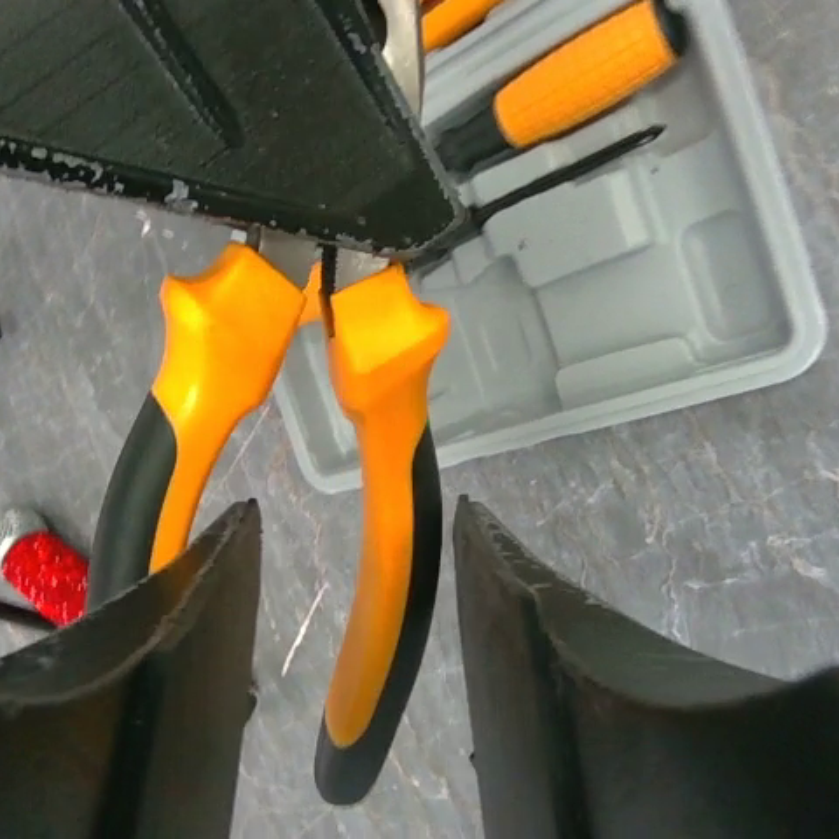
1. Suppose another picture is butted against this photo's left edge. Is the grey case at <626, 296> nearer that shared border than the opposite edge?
no
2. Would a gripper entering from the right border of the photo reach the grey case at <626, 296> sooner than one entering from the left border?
yes
